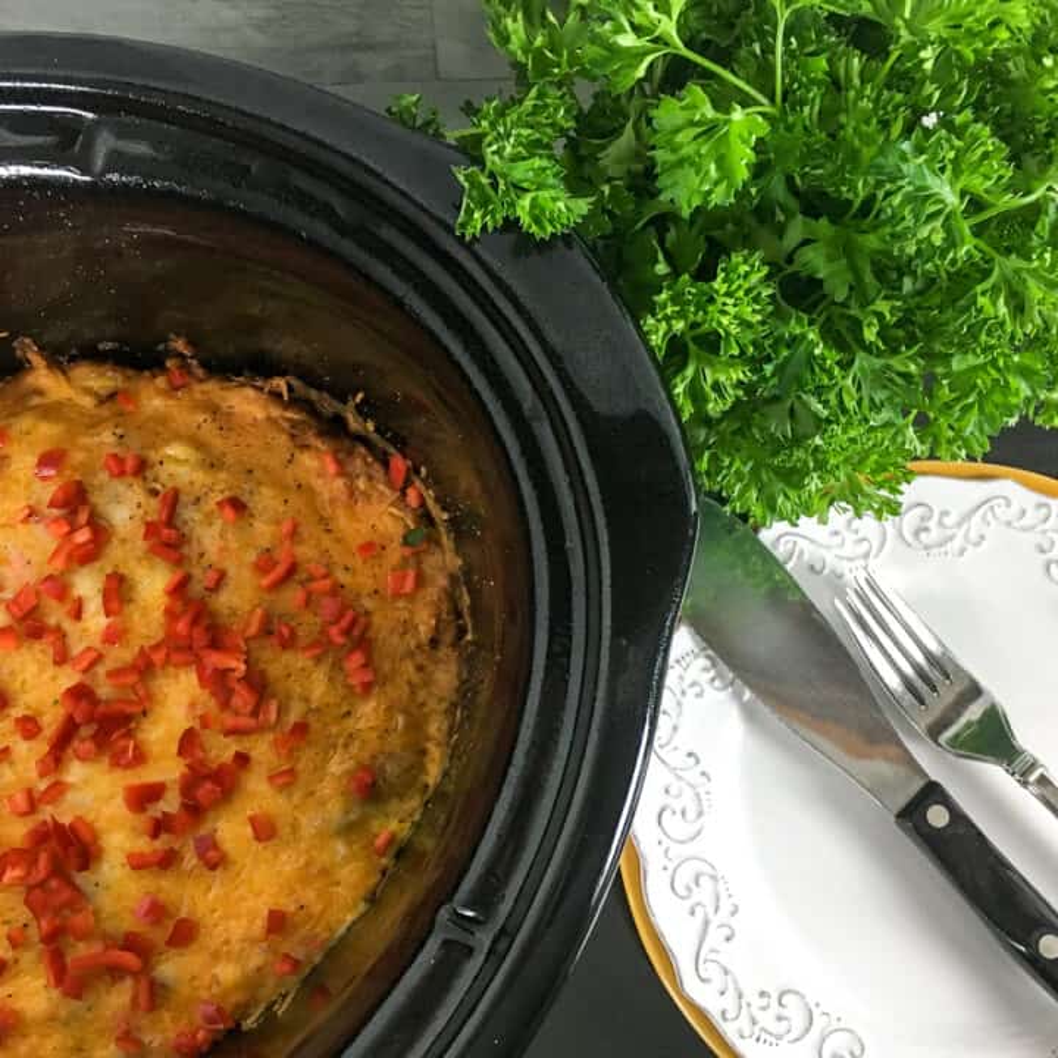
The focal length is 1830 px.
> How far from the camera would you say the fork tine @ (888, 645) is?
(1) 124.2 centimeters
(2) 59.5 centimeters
(2) 59.5 centimeters
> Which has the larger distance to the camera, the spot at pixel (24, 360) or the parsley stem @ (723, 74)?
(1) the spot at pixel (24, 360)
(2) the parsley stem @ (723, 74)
(1) the spot at pixel (24, 360)
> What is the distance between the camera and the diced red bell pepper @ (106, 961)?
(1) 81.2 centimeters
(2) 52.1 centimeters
(2) 52.1 centimeters
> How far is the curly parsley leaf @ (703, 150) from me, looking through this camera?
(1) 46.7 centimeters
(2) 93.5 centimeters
(1) 46.7 centimeters
